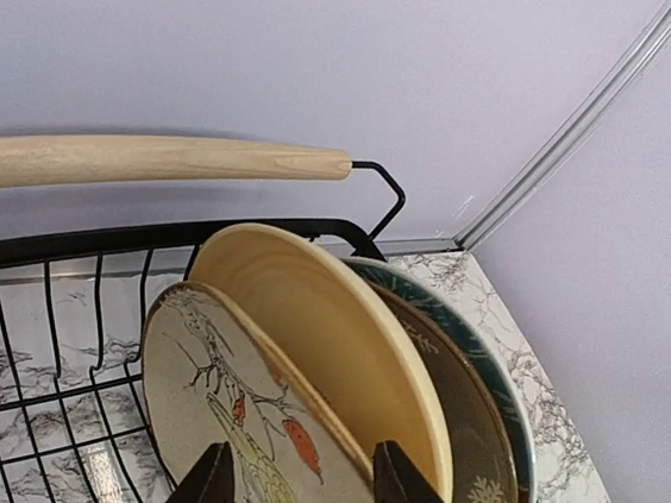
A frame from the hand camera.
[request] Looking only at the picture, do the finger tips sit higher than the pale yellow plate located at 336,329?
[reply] no
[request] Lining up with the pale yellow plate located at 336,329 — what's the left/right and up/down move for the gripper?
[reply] 1.0cm to the right, 1.2cm up
